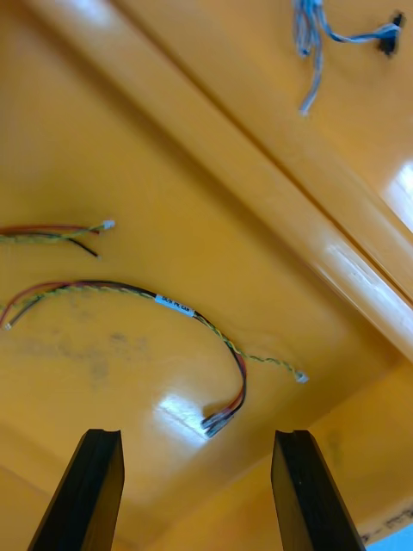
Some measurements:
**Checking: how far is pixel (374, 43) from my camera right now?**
147 mm.

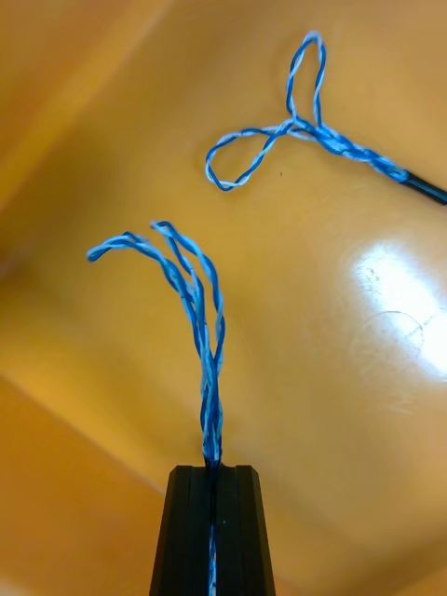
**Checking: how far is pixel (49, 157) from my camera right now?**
130 mm.

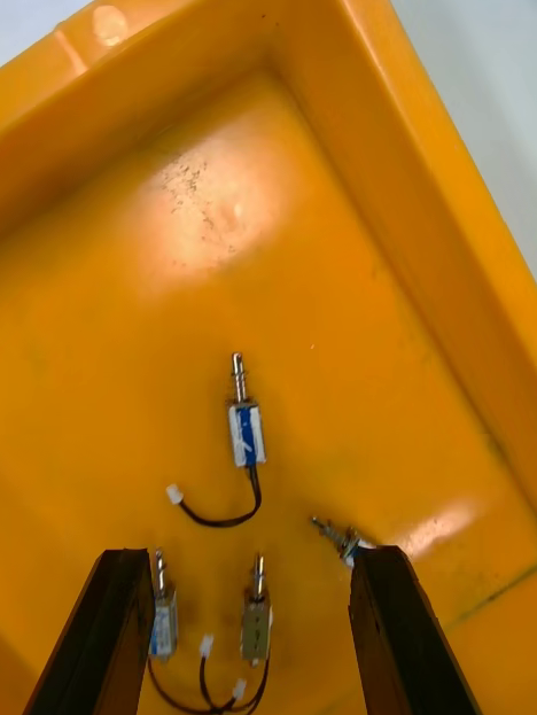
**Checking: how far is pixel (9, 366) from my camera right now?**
207 mm.

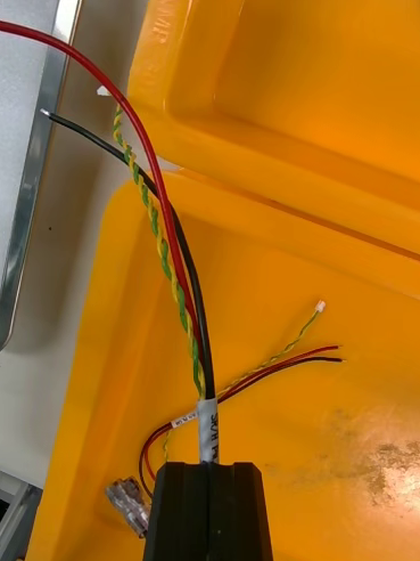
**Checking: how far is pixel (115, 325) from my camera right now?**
208 mm.

